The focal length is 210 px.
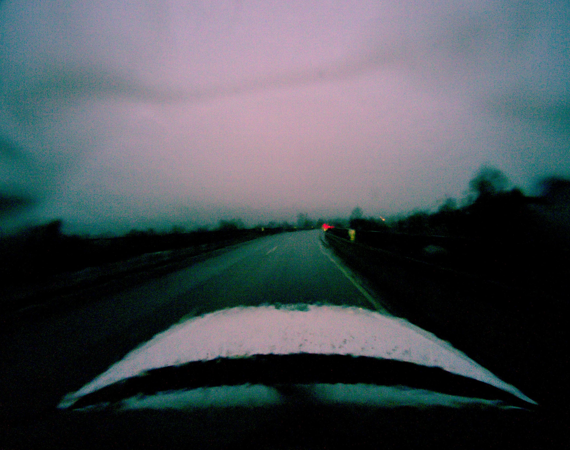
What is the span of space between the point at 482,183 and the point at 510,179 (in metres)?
1.99

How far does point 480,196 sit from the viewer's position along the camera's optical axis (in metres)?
21.0

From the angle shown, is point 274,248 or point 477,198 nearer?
point 274,248

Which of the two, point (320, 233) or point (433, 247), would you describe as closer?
point (433, 247)

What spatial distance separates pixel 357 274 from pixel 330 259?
1905 mm

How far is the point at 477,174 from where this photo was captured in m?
21.2

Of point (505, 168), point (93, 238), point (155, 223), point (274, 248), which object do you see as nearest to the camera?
point (93, 238)

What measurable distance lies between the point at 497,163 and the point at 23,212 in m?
47.6

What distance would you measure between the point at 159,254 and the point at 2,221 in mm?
4636

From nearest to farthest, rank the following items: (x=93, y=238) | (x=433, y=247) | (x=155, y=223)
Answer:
(x=433, y=247), (x=93, y=238), (x=155, y=223)

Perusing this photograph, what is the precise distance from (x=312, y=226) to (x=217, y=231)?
60.8 metres

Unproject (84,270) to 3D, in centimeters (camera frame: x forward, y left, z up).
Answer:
(715, 686, -155)

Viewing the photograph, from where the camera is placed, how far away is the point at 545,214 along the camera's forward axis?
11.1 ft

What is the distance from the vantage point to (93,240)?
770cm

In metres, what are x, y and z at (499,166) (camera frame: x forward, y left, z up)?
(20.32, -20.08, 5.36)

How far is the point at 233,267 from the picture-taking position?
25.8 ft

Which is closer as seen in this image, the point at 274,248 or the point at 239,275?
the point at 239,275

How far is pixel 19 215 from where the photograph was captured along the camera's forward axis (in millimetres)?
21973

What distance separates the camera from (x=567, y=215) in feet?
10.2

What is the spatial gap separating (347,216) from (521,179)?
82.3 feet

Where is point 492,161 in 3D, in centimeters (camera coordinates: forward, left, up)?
(2031, -1934, 589)

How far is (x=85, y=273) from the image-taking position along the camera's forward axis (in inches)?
262

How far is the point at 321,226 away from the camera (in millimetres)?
29014
